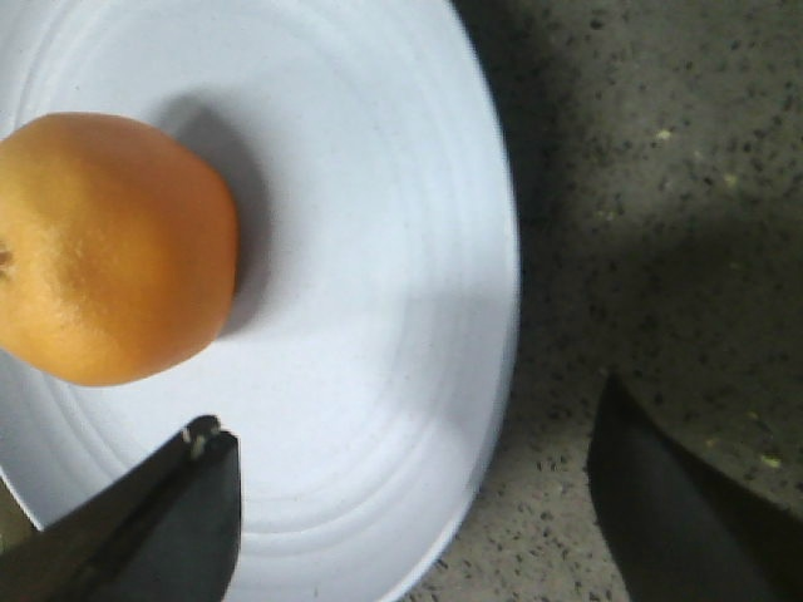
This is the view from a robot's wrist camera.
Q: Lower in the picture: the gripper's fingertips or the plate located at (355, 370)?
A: the gripper's fingertips
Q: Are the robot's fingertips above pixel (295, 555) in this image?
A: yes
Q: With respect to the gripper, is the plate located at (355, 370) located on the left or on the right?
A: left
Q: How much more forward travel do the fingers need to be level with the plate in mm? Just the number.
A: 61
